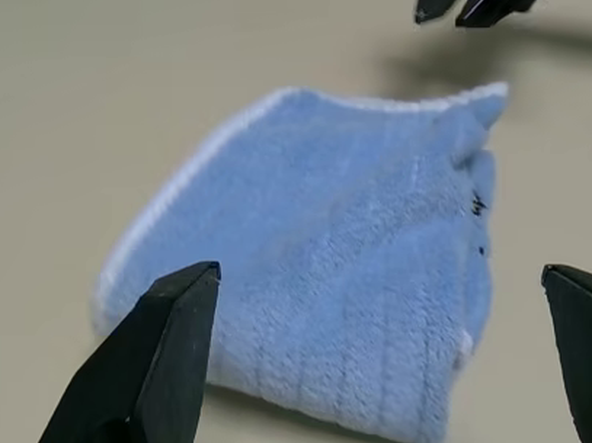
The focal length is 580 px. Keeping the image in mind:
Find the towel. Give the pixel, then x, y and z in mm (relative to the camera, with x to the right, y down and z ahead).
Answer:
(328,249), at (12, 10, 209)

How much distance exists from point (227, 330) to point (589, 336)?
121mm

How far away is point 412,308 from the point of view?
18.9 centimetres

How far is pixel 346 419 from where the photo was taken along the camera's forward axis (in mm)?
181

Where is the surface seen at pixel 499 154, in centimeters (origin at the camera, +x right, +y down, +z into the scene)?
(10.4, -3.4, 28.8)

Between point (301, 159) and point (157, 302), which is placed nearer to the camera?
point (157, 302)

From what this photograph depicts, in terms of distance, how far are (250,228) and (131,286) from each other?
5.1 centimetres

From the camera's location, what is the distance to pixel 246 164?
26.1 cm

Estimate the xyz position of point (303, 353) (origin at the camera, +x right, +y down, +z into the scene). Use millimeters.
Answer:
(3, 42, 184)

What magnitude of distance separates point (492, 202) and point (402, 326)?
0.10 metres

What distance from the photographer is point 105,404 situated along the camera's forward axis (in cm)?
7.6

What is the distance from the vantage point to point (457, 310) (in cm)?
18.9

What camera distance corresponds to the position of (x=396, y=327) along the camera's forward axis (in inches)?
7.32

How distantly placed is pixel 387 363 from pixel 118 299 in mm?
99

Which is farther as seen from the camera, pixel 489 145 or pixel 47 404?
pixel 489 145

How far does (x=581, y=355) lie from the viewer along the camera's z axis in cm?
10.0

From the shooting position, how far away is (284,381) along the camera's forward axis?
0.18 meters

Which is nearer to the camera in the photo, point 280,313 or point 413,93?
point 280,313
